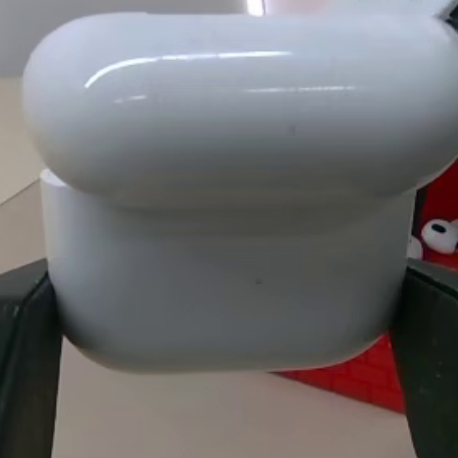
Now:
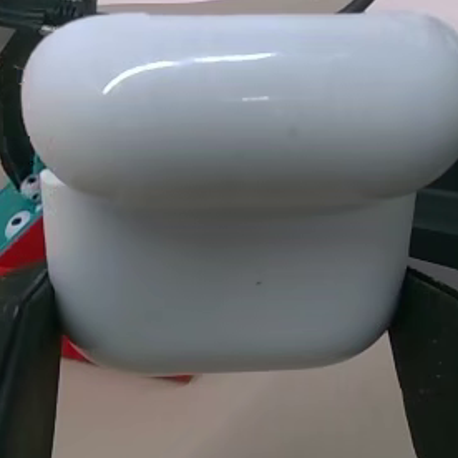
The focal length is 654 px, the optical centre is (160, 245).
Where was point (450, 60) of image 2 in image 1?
on the gripper
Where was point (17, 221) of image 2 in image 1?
hidden
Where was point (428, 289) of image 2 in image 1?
on the gripper
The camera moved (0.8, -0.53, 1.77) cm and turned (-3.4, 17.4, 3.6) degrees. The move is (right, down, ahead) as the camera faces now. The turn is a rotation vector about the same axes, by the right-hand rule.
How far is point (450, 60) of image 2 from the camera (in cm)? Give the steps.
Same point in image 1: it moves with the camera, so can't triangulate
Depth ≈ 6.7 cm
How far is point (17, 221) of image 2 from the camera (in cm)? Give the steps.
Same point in image 1: hidden, so can't triangulate
Depth ≈ 29.5 cm
